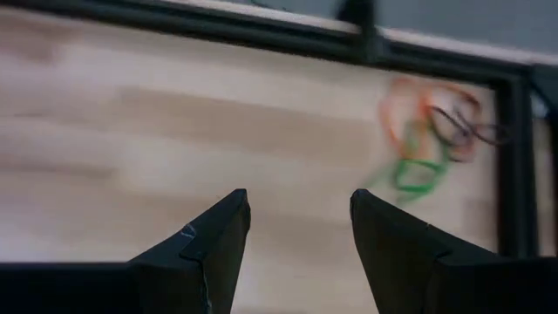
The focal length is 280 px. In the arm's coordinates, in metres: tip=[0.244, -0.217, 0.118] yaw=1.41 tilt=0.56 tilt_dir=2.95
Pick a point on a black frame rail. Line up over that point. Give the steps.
Black frame rail: pixel (364, 49)
Spot straight below the gripper: (287, 209)
Error right in the picture ≈ 0.068 m
Error up in the picture ≈ 0.137 m
Picture right, in the arm's axes = (cos(yaw), sin(yaw)) = (cos(1.41), sin(1.41)) = (0.160, 0.987)
Picture up, in the arm's axes = (-sin(yaw), cos(yaw)) = (-0.987, 0.160)
Move = error right × picture right + error up × picture up = 0.068 × (0.160, 0.987) + 0.137 × (-0.987, 0.160) = (-0.124, 0.089) m
New position = tip + move = (0.244, -0.217) + (-0.124, 0.089) = (0.120, -0.128) m
Distance to move = √((-0.124)² + 0.089²) = 0.153 m
Lined up before moving (within 0.02 m)? 0.153 ≥ 0.02, so no
